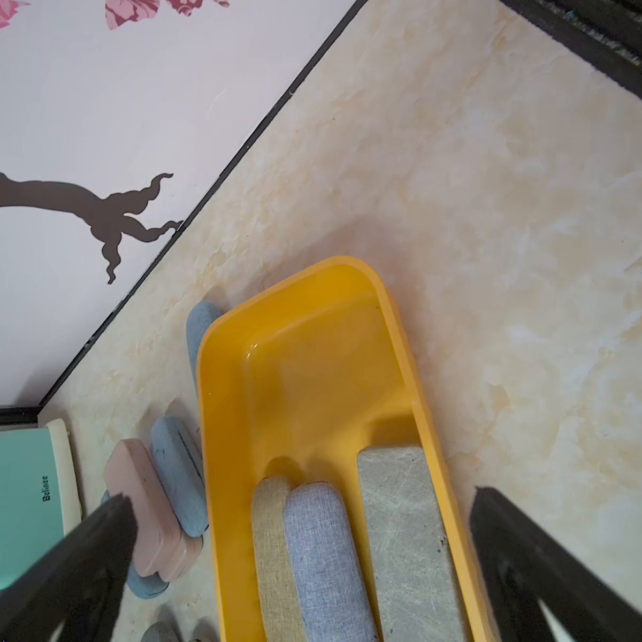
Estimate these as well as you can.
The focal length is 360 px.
How far off are the gripper fingertips from the yellow tub at 311,391? A rough figure will do. -> The distance from the fingertips to the yellow tub at 311,391 is 320 mm.
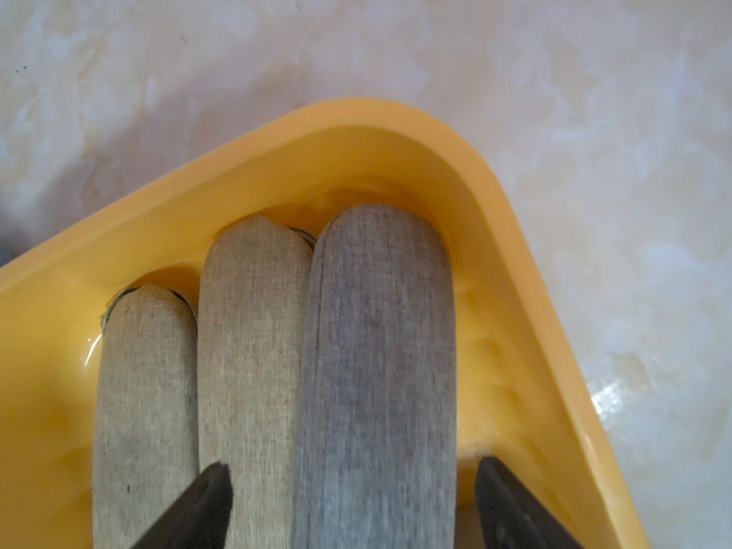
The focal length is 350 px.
How far off are the gripper fingertips from the yellow-orange plastic tub at 2,361? A rough figure will do. -> The distance from the fingertips to the yellow-orange plastic tub at 2,361 is 185 mm.
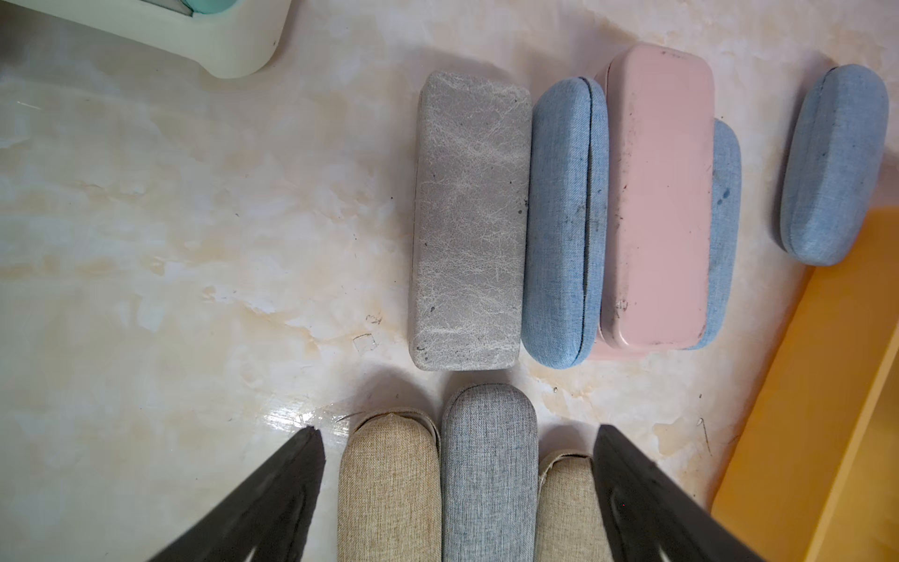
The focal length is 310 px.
How far off are the gripper fingertips from the grey case at 466,285? A rough figure will do. -> The distance from the fingertips to the grey case at 466,285 is 93 mm.
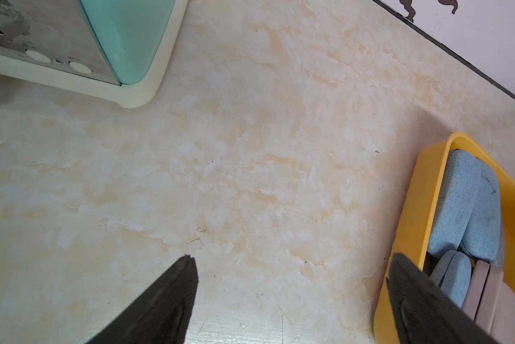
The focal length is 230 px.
How far off are the gripper fingertips from the yellow-orange plastic tub at 415,225? A rough figure will do. -> The distance from the fingertips to the yellow-orange plastic tub at 415,225 is 306 mm.
